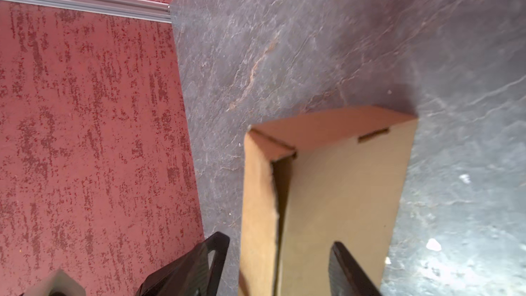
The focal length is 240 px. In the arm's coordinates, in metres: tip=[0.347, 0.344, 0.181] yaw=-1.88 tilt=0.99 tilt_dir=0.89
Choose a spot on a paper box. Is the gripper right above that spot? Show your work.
Paper box: at (340, 178)
Spot straight below the gripper: (431, 168)
Gap right in the picture ≈ -0.011 m
Gap up in the picture ≈ 0.012 m, ignoring height (the point only appears below the landing spot because of the viewpoint)
Picture right, in the arm's axes = (cos(yaw), sin(yaw)) = (cos(-1.88), sin(-1.88)) = (-0.304, -0.953)
Picture up, in the arm's axes = (-sin(yaw), cos(yaw)) = (0.953, -0.304)
Move = gap right * picture right + gap up * picture up = -0.011 * (-0.304, -0.953) + 0.012 * (0.953, -0.304) = (0.015, 0.007) m
New position = tip + move = (0.347, 0.344) + (0.015, 0.007) = (0.362, 0.351) m
Distance to move = sqrt(0.015^2 + 0.007^2) = 0.017 m
Lined up (within 0.02 m)? 0.017 < 0.02, so yes
